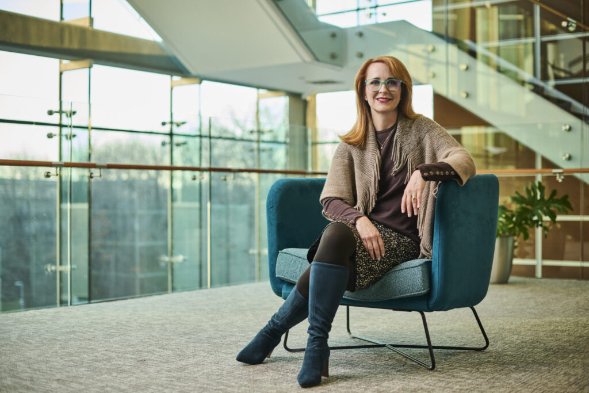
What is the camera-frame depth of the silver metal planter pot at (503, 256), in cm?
490.2
